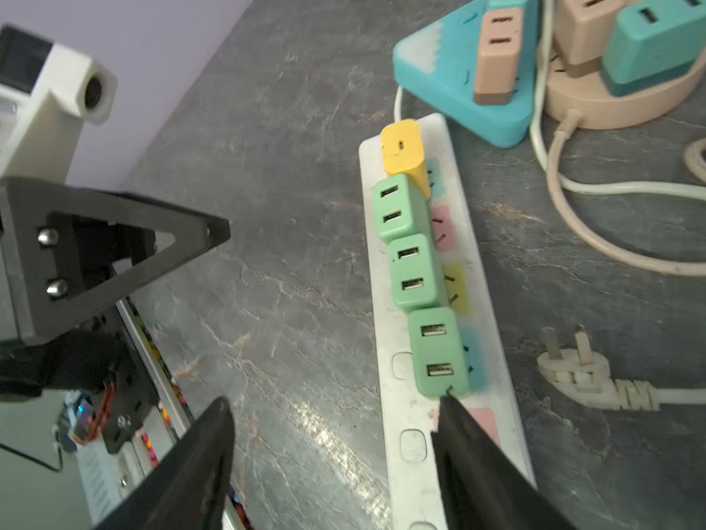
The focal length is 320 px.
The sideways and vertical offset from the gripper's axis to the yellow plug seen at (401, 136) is 5.0cm right and 4.6cm up.
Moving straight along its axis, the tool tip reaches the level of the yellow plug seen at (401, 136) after 17.2cm.
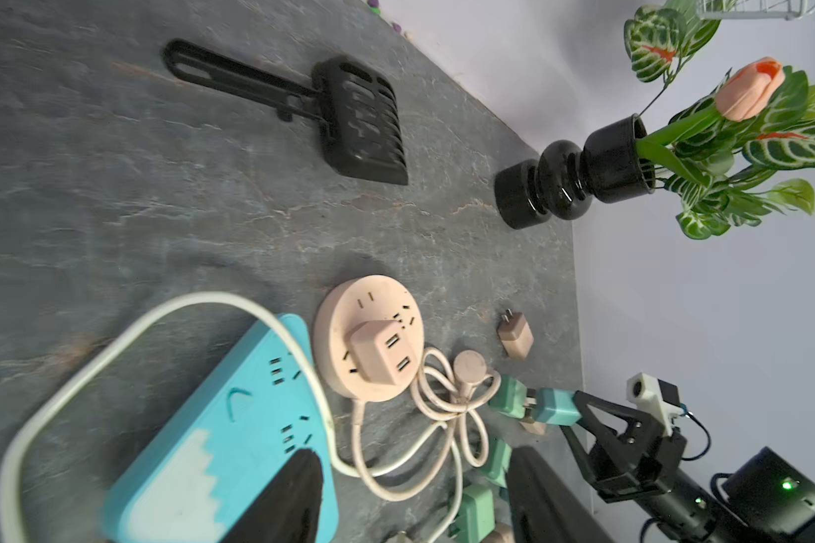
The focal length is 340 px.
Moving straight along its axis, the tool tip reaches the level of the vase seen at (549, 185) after 38.0cm.
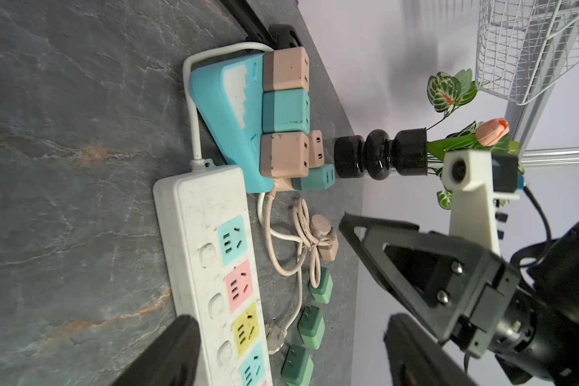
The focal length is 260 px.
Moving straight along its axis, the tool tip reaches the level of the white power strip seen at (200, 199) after 11.4cm.
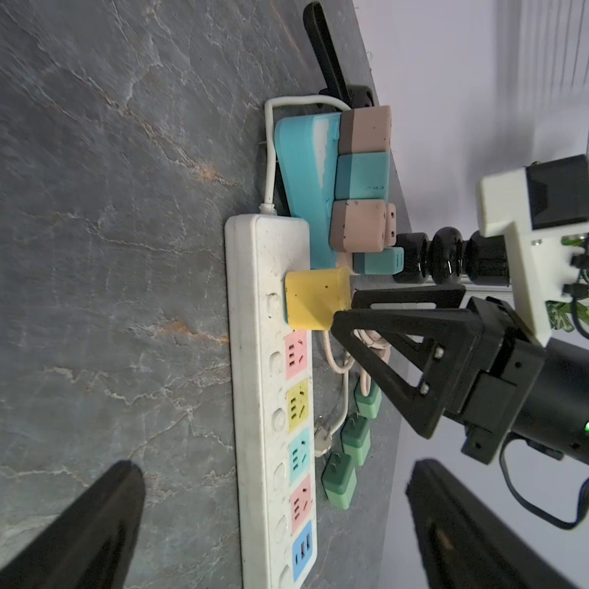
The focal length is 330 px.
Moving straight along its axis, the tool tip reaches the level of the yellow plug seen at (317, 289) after 14.8cm.
